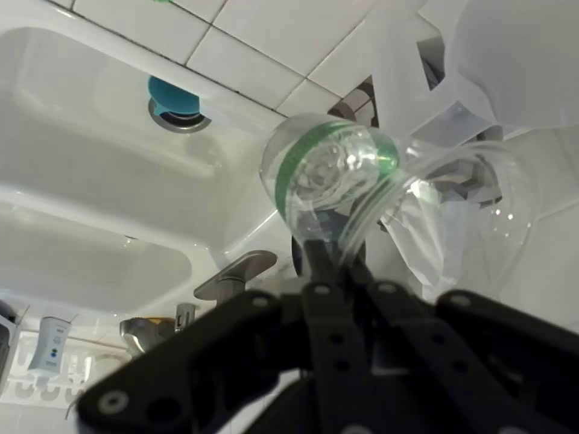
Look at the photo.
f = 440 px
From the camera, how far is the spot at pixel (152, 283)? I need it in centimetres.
104.1 cm

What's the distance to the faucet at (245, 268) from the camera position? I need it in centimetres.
89.1 cm

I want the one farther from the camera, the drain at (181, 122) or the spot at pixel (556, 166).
The drain at (181, 122)

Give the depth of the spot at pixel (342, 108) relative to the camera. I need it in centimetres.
49.1 cm

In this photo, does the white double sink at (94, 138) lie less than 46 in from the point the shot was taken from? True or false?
True

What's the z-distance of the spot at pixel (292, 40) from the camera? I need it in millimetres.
425 mm

